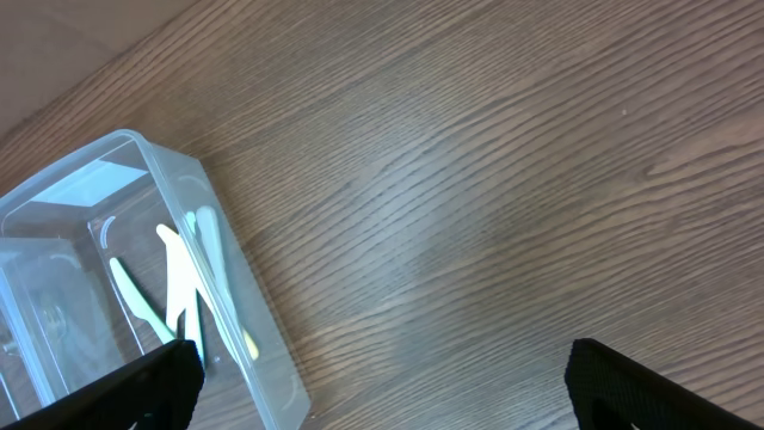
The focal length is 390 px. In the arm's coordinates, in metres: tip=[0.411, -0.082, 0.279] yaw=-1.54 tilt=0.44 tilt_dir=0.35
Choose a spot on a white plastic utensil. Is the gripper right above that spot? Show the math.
White plastic utensil: pixel (139, 306)
Where the gripper would land: (423, 246)
Offset right in the image ~ -0.311 m
Offset up in the image ~ -0.073 m
Image right, in the arm's axes = (cos(yaw), sin(yaw)) = (cos(-1.54), sin(-1.54)) = (0.031, -1.000)
Image up, in the arm's axes = (-sin(yaw), cos(yaw)) = (1.000, 0.031)
Move = offset right * image right + offset up * image up = -0.311 * (0.031, -1.000) + (-0.073) * (1.000, 0.031) = (-0.083, 0.309) m
Goal = tip + move = (0.411, -0.082) + (-0.083, 0.309) = (0.328, 0.227) m
Distance to move = sqrt((-0.083)**2 + 0.309**2) = 0.320 m
Lined up (within 0.02 m)? 0.320 >= 0.02, so no
